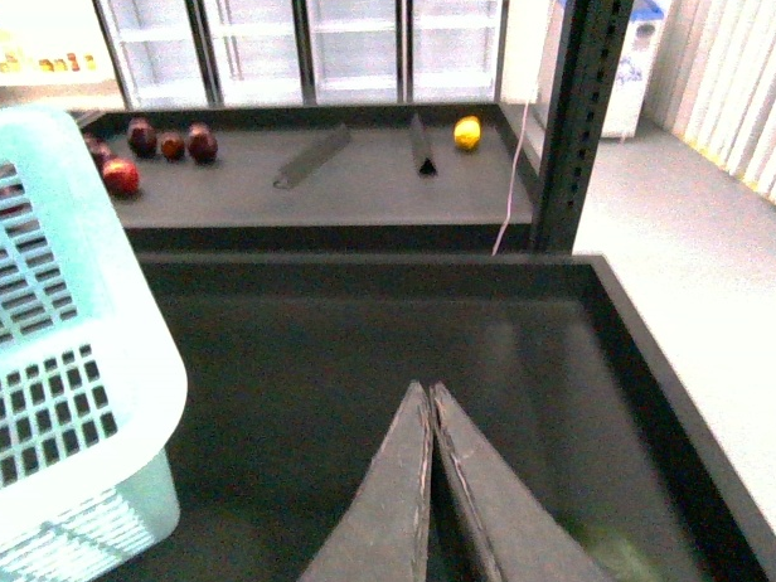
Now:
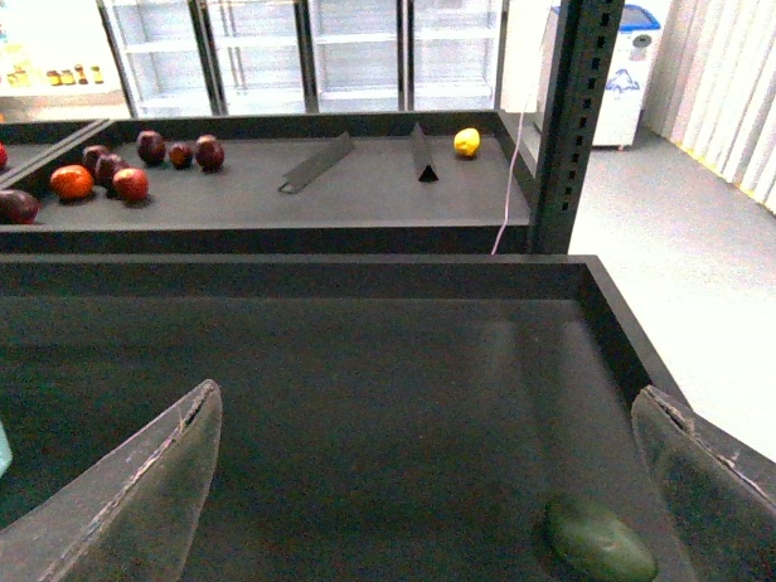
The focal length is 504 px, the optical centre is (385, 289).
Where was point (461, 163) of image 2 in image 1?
[461, 156]
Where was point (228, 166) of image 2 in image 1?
[222, 159]
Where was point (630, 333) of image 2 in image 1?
[639, 337]
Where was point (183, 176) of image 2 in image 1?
[175, 170]
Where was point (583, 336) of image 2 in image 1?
[589, 339]
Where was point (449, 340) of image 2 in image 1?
[450, 343]
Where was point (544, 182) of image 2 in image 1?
[549, 178]
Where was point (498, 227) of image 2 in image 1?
[500, 225]
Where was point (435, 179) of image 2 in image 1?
[434, 173]
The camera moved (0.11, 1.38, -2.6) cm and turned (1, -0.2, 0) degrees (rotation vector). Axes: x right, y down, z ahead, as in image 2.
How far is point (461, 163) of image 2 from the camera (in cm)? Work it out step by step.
Same point in image 1: (461, 156)
Lens distortion: small
Corrected for the turn = (461, 156) rotated by (-1, 0.2, 0) degrees = (462, 165)
Parallax in y = 165 − 163 = 2 px, too small to triangulate
Depth by eye ≈ 129.0 cm
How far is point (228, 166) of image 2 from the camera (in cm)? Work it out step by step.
Same point in image 1: (222, 159)
Lens distortion: small
Corrected for the turn = (222, 159) rotated by (-1, 0.2, 0) degrees = (225, 168)
Parallax in x = 225 − 228 = -3 px, too small to triangulate
Depth by eye ≈ 132.2 cm
